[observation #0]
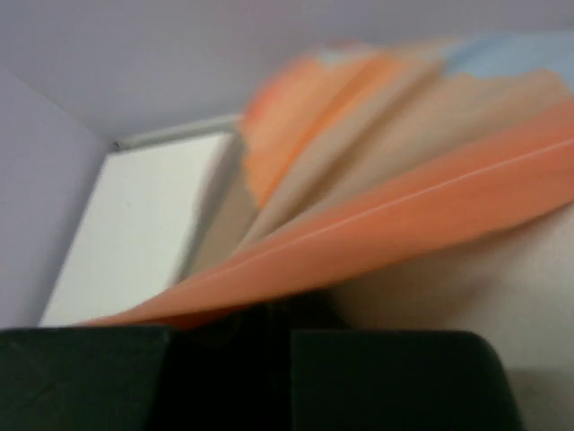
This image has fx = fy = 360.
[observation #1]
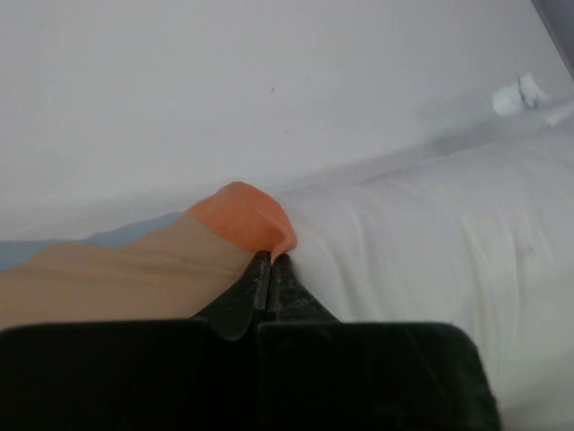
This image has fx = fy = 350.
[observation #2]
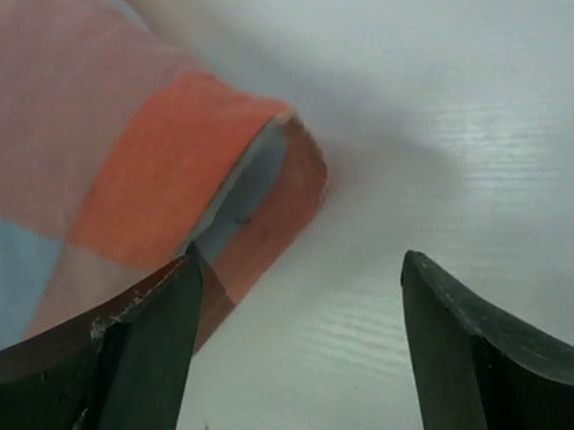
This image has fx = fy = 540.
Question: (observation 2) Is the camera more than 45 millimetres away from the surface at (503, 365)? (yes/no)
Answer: Yes.

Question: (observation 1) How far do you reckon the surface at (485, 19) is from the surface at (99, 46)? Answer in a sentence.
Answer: The surface at (485, 19) and the surface at (99, 46) are 490 millimetres apart.

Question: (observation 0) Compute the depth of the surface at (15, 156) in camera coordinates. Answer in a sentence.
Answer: From where the picture was taken, the surface at (15, 156) is about 651 millimetres away.

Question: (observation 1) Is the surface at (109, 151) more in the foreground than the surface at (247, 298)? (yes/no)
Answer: No.

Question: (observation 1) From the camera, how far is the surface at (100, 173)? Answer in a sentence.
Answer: Relative to the camera, the surface at (100, 173) sits at a depth of 300 millimetres.

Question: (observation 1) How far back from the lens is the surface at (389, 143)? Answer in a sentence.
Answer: The range from the camera to the surface at (389, 143) is 386 millimetres.

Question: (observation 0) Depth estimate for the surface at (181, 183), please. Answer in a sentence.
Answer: The distance between the lens and the surface at (181, 183) is 647 millimetres.

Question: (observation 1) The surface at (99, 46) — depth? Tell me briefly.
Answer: The surface at (99, 46) is at a depth of 331 millimetres.

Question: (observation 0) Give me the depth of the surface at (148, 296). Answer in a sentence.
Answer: By my estimate, the surface at (148, 296) is 560 millimetres from the camera.

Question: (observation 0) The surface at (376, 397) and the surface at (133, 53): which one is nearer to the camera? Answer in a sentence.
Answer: Looking at the surface at (376, 397) and the surface at (133, 53), the camera sits closer to the surface at (376, 397).

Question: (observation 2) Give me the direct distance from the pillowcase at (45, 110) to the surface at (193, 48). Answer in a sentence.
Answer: The distance of the pillowcase at (45, 110) from the surface at (193, 48) is about 134 millimetres.

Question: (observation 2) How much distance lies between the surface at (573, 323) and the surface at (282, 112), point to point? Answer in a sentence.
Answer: The vector from the surface at (573, 323) to the surface at (282, 112) has a length of 133 millimetres.

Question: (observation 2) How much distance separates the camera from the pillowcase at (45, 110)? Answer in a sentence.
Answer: The distance from the camera to the pillowcase at (45, 110) is 195 millimetres.

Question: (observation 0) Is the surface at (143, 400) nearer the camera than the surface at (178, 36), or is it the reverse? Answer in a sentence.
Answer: Of the surface at (143, 400) and the surface at (178, 36), the shallower in depth is the surface at (143, 400).

